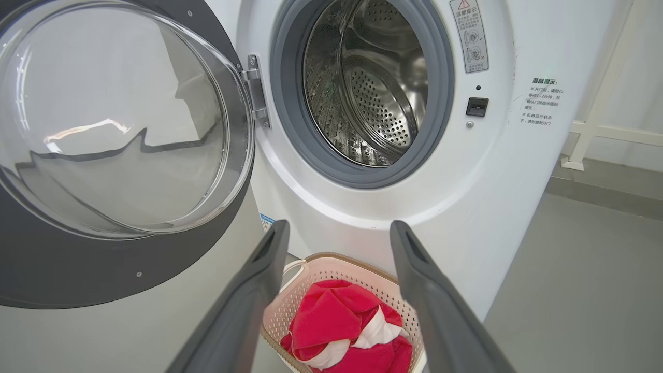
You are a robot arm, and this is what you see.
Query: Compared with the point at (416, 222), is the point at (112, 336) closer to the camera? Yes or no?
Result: no
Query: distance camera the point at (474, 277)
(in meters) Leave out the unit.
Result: 0.394
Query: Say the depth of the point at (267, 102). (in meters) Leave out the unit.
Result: 0.509
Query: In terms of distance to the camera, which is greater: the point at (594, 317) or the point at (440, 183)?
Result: point at (594, 317)
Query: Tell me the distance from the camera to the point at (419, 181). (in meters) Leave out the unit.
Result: 0.397
